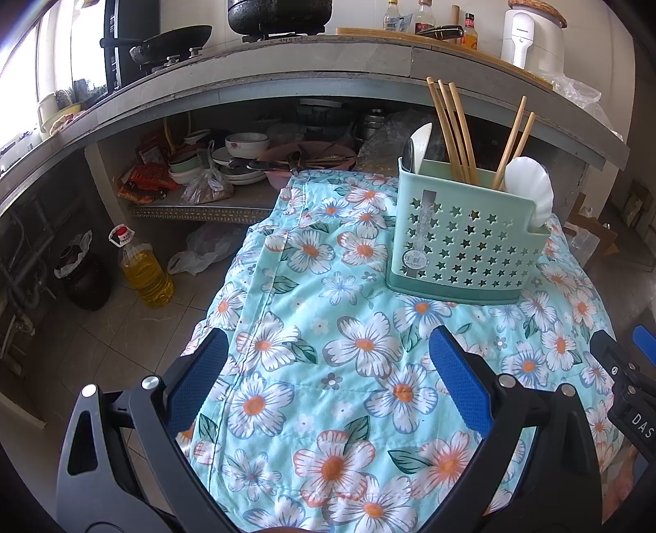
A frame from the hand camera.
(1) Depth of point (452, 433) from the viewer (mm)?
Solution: From the viewpoint of this photo, point (452, 433) is 166 millimetres away.
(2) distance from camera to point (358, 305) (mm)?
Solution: The range from the camera to point (358, 305) is 267 millimetres.
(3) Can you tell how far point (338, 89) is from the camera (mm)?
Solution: The z-distance from the camera to point (338, 89) is 380 millimetres.
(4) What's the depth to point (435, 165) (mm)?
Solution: From the look of it, point (435, 165) is 238 millimetres from the camera.
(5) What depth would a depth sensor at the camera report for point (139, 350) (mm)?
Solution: Along the camera's viewing axis, point (139, 350) is 702 millimetres out.
